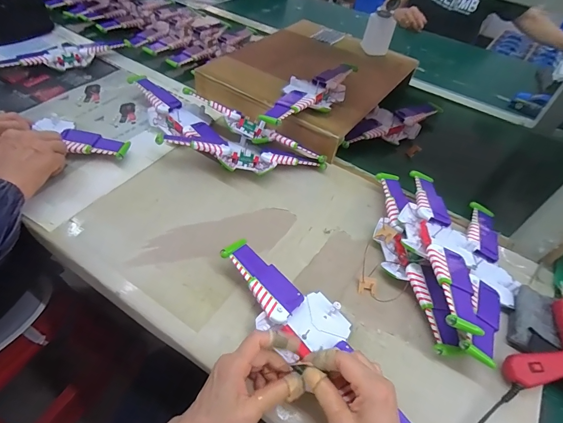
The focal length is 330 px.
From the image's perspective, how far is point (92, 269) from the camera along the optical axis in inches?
17.59

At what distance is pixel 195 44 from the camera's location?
0.870 metres

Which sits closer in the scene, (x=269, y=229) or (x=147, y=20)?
(x=269, y=229)

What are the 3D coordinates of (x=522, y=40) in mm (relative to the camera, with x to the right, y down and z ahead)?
(1021, -723, 1452)

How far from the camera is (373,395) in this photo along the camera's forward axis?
0.972 feet

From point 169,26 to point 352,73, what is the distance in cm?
54.1

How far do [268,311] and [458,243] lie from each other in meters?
0.297

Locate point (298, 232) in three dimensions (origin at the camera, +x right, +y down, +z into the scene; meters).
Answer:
(0.026, 0.033, 0.522)

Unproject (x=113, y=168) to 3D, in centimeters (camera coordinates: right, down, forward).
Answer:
(-28.7, -7.4, 55.9)

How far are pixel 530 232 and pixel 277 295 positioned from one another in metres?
0.394

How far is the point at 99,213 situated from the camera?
0.494m

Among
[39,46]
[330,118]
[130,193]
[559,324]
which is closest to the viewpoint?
[559,324]

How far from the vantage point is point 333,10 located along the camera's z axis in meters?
1.186

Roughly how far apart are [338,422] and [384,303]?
0.621 ft

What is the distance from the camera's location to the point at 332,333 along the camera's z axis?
40.7cm

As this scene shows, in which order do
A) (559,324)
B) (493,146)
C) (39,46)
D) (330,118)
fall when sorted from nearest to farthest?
(559,324) → (330,118) → (39,46) → (493,146)

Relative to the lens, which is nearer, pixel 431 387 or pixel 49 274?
pixel 431 387

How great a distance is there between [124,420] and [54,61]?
744 millimetres

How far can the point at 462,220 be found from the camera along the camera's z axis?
584mm

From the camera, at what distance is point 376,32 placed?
2.663 ft

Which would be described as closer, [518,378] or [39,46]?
[518,378]

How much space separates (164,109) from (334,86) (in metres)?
0.334

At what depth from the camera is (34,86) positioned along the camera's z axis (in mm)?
690
